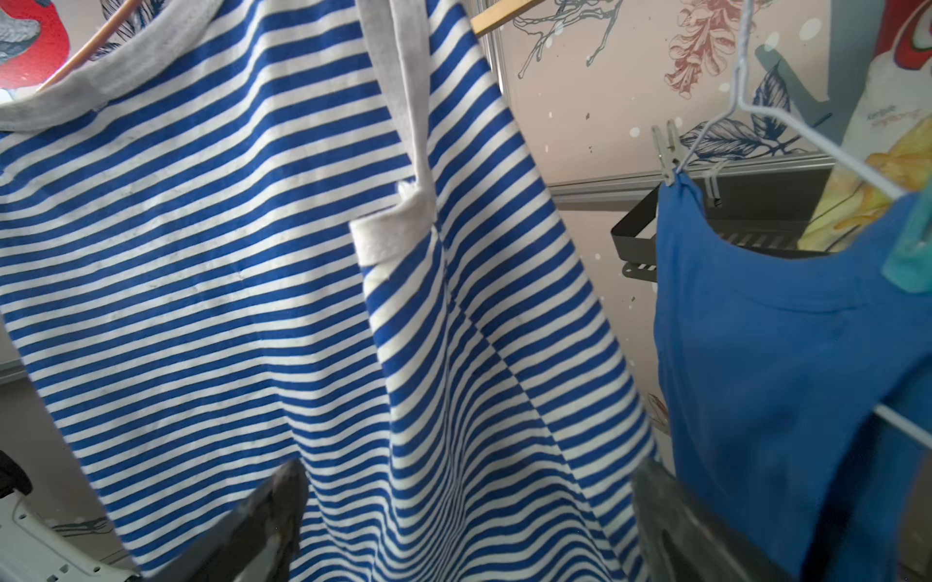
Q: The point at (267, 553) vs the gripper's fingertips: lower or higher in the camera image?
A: Lower.
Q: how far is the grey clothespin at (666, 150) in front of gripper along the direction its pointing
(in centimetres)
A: Roughly 27.4 centimetres.
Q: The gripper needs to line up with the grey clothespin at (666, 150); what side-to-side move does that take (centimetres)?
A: Right: 18.8 centimetres.
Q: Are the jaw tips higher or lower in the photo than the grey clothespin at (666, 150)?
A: Lower.
